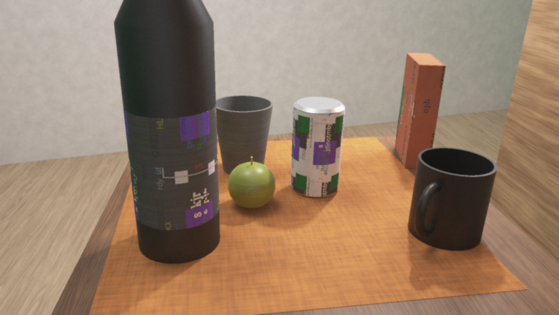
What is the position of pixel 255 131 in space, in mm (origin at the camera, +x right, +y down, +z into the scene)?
(-33, -36, 630)

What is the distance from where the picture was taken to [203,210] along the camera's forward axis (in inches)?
18.04

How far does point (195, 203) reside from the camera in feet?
1.47

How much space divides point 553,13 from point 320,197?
0.49 m

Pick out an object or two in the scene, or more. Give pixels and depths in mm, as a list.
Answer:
- box (418, 106): 664 mm
- can (316, 146): 572 mm
- cup (243, 129): 623 mm
- mug (451, 197): 477 mm

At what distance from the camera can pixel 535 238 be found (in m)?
0.78

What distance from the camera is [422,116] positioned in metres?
0.67

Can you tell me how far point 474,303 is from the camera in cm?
42.2

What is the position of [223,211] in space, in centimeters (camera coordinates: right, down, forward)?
(-7.0, 6.7, 56.7)

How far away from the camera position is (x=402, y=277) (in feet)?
1.49

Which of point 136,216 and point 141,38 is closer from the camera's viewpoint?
point 141,38

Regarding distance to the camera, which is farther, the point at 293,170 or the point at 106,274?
the point at 293,170

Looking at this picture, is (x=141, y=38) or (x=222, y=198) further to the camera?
(x=222, y=198)

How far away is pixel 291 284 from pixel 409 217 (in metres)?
0.18

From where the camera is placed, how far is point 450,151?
53.9 centimetres

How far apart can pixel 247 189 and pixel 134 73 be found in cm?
20.6

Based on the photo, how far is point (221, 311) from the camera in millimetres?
404

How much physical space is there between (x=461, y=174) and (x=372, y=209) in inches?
4.52
